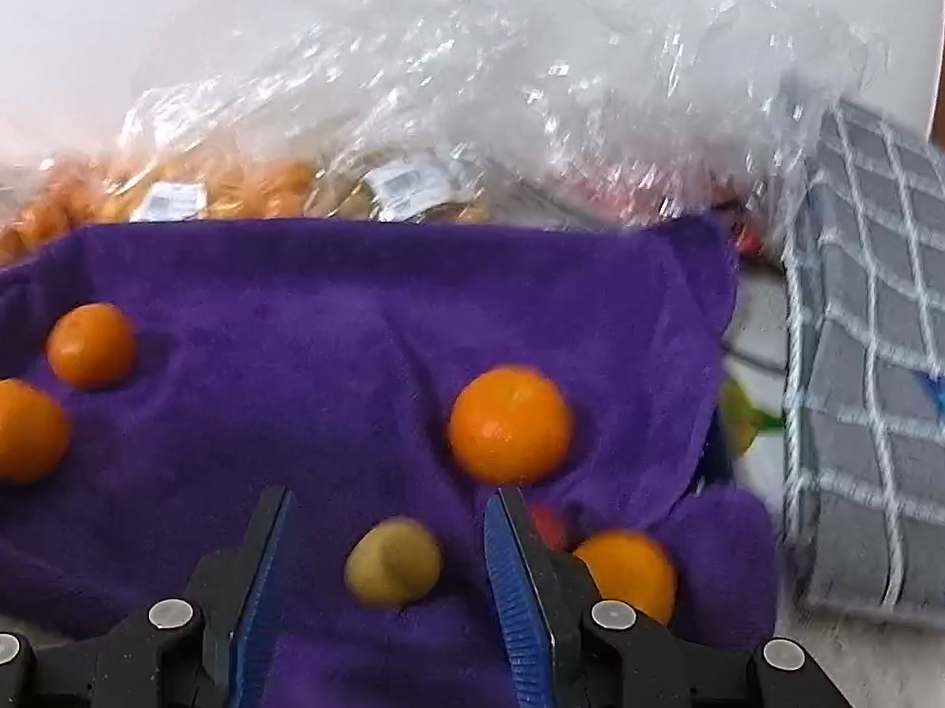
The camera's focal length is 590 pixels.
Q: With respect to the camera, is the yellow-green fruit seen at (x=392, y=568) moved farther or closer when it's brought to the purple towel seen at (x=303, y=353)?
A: farther
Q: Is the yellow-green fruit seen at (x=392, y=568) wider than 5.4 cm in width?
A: Nope.
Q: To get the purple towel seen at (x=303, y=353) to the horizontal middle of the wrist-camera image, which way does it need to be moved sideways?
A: right
